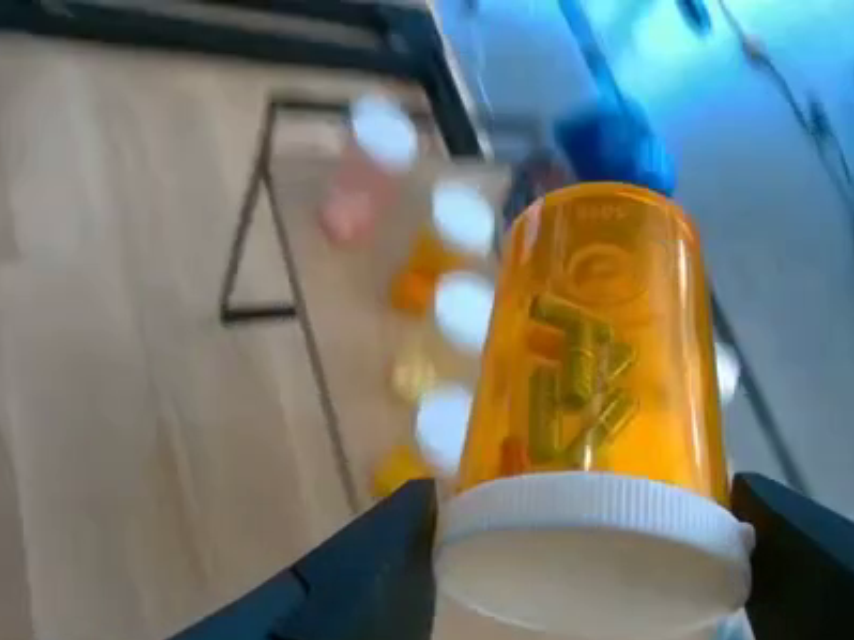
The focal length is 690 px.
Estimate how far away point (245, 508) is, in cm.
38.4
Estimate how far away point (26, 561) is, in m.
0.326
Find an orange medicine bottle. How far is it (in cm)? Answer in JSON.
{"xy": [593, 544], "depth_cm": 8.7}
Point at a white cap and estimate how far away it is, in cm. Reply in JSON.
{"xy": [461, 210], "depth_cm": 26.7}
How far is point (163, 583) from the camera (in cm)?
35.0
